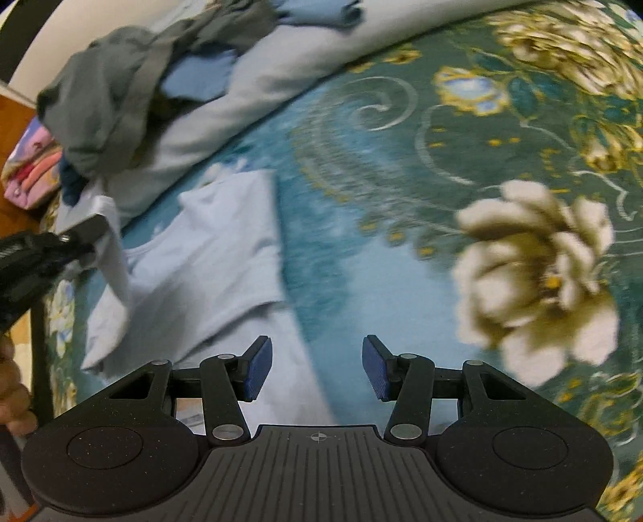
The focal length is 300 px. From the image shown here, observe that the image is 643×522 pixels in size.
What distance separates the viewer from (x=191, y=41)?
305 mm

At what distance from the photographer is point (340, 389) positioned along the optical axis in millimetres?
227

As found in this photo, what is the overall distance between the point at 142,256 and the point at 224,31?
353mm

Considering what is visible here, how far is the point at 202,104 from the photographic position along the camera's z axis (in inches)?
12.95

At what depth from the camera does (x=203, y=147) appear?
1.136 feet

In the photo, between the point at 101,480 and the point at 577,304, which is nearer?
the point at 101,480

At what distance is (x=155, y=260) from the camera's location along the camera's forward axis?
14.64 inches

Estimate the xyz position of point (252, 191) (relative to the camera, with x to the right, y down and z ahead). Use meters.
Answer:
(-0.071, -0.088, 0.302)

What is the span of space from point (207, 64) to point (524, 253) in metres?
0.443

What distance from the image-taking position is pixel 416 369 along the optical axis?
8.7 cm

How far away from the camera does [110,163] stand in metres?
0.308

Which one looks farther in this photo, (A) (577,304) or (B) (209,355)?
(B) (209,355)

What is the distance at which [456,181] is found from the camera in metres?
0.224

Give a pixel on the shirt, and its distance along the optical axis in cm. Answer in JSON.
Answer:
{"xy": [209, 257], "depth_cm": 32.0}

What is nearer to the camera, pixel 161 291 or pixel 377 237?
pixel 377 237

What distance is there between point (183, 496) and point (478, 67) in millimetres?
381

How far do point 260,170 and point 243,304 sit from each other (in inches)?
6.13

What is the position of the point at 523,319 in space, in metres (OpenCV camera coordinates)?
(0.146, 0.032, 0.179)
